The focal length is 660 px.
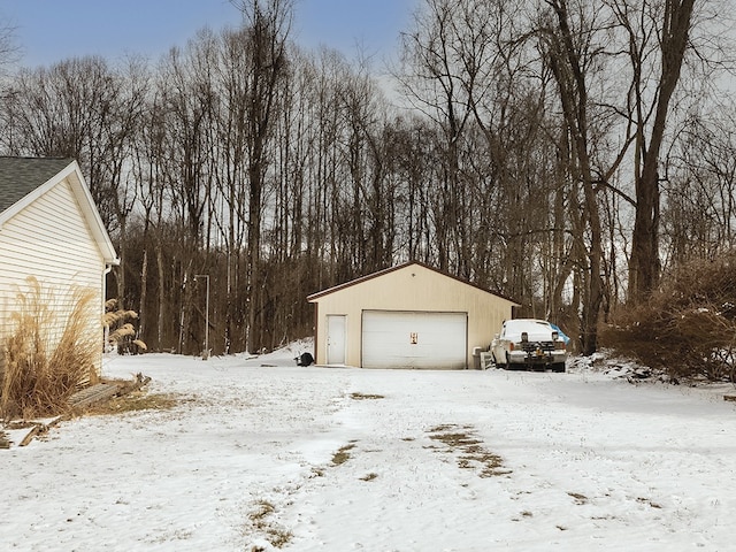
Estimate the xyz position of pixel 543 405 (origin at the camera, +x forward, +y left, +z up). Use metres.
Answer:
(12.69, -3.39, -2.50)

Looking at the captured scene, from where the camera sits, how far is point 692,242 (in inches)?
907

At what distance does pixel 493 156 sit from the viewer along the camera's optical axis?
107 ft

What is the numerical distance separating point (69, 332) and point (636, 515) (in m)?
9.93

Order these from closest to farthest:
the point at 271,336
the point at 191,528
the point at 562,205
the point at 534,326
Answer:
the point at 191,528 → the point at 534,326 → the point at 562,205 → the point at 271,336

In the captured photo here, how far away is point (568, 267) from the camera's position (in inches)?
1109

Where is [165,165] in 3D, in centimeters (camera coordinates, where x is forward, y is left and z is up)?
(3653, 1131, 618)

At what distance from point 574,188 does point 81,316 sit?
60.3 ft

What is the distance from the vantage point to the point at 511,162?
1320 inches

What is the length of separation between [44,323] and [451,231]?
93.6 feet

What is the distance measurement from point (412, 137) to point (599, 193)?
1192cm

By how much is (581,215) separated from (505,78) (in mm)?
6505

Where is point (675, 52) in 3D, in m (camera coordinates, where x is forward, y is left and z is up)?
(20.14, -9.45, 6.87)

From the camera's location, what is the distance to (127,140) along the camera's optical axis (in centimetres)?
3547

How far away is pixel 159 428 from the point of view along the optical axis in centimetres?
997

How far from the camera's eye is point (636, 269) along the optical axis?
68.6 ft

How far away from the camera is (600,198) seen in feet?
108

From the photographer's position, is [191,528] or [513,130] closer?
[191,528]

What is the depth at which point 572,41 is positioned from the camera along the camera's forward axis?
76.2 feet

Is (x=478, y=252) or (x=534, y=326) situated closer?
(x=534, y=326)

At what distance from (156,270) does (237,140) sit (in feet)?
39.2

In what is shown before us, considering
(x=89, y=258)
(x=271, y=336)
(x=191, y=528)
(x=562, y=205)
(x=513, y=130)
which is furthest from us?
(x=271, y=336)

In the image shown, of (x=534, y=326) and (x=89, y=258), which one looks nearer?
(x=89, y=258)
